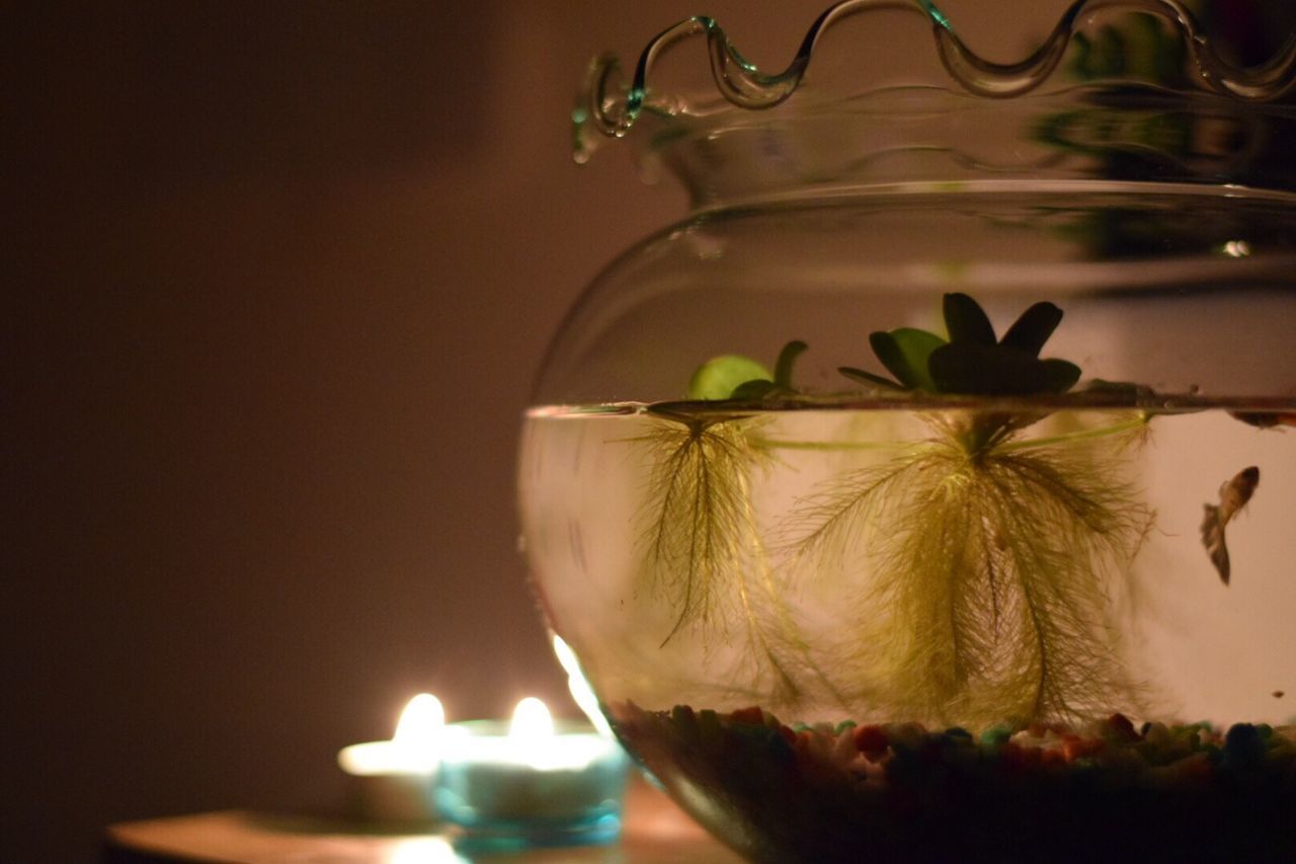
the green leaf cluster at (971, 356) estimated length	50 millimeters
object width the blue tea light cup	54 millimeters
farther target (the blue tea light cup, the small fish at (1223, 514))	the blue tea light cup
straight-line distance the blue tea light cup at (532, 784) to the small fish at (1223, 514)	250 millimeters
